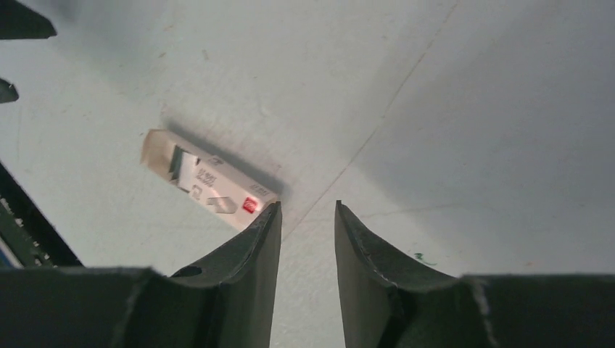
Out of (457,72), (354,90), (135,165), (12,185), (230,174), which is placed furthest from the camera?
(12,185)

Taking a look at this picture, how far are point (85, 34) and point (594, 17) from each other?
1.056 ft

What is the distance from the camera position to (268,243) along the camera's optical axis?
0.097 m

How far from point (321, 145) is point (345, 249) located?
0.100 meters

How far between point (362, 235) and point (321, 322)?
0.457 ft

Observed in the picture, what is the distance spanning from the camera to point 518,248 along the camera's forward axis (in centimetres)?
16.1

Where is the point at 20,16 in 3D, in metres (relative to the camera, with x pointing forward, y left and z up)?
(0.226, 0.211, 0.115)

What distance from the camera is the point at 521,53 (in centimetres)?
14.5

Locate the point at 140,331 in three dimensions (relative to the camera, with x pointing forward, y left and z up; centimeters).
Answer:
(3.1, 1.7, -1.6)

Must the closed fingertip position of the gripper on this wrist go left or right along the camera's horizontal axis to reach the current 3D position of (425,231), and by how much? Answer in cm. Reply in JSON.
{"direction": "right", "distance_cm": 6.7}

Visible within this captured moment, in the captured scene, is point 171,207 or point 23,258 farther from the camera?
point 23,258

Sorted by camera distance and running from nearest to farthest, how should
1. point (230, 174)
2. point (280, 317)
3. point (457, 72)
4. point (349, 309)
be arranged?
1. point (349, 309)
2. point (457, 72)
3. point (230, 174)
4. point (280, 317)

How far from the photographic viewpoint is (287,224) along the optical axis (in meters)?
0.208

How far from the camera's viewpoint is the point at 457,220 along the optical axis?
169 mm

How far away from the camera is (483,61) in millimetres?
152

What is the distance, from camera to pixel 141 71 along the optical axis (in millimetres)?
230

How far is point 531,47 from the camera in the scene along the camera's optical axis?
144 millimetres

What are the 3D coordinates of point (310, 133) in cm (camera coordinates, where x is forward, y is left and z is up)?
(19.1, 0.0, 2.5)

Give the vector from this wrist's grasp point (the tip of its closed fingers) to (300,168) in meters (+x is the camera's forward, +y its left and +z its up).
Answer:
(0.048, 0.004, 0.020)

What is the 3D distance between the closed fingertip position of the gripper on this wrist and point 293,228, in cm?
6.2

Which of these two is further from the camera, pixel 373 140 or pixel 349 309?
pixel 373 140

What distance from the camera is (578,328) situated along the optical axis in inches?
1.17

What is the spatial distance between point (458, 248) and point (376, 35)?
0.407ft

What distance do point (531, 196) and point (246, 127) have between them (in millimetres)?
167

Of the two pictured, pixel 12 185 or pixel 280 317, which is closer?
pixel 280 317

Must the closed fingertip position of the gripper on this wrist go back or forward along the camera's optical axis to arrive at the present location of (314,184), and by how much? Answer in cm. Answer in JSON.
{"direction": "forward", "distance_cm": 4.7}

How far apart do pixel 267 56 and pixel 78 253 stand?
0.884ft
